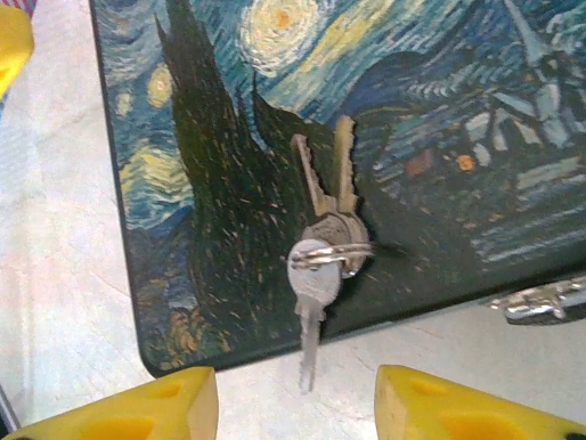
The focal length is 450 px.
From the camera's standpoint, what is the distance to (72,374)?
32.7cm

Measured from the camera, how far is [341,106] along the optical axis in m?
0.115

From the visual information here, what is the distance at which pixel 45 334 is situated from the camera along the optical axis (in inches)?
14.01

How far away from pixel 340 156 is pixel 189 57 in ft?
0.239

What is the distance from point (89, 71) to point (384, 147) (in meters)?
0.325

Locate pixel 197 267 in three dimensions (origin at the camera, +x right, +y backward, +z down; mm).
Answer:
(-30, -139, 15)

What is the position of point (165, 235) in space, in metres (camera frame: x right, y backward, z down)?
(-0.042, -0.149, 0.005)

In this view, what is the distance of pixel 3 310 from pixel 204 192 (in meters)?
0.363

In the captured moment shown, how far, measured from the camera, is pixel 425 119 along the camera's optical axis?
4.03 inches

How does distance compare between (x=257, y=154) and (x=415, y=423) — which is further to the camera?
(x=257, y=154)

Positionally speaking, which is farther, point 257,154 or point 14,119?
point 14,119

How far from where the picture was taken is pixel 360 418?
19.4cm

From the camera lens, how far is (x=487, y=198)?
93mm

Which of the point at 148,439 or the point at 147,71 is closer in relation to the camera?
the point at 148,439

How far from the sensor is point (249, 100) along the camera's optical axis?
0.441 feet

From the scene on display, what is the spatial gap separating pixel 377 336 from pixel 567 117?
5.07 inches

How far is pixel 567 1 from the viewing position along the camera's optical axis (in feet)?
0.289
